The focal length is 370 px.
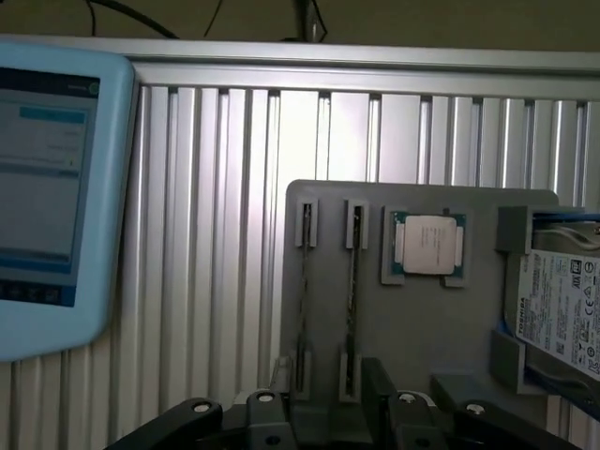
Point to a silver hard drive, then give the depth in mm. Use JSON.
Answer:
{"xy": [562, 314], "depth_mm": 211}

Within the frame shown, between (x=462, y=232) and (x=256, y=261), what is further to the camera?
(x=256, y=261)

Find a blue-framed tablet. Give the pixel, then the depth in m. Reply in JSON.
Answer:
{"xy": [47, 187], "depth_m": 0.262}

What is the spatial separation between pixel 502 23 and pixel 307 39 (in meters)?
0.953

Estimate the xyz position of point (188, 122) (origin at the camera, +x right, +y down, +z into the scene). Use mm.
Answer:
(-87, -85, 291)

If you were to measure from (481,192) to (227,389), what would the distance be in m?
0.251

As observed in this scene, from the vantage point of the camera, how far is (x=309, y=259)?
0.283m

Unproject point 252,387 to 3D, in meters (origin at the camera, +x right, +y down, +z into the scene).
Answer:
(-0.037, 0.126, 0.293)

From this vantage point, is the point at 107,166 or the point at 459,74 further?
the point at 459,74

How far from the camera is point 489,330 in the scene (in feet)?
0.918

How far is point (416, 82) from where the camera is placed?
28.7 cm

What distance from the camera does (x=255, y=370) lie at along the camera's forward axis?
0.960 feet

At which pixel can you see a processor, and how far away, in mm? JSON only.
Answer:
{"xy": [428, 246], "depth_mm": 267}

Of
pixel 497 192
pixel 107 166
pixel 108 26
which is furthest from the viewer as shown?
pixel 108 26

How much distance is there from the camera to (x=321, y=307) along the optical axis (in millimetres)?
283

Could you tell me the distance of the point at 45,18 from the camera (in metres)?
1.245

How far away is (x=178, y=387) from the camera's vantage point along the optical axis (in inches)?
11.57

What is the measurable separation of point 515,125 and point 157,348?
332 mm

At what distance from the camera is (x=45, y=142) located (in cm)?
26.3

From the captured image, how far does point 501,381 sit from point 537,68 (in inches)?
9.54
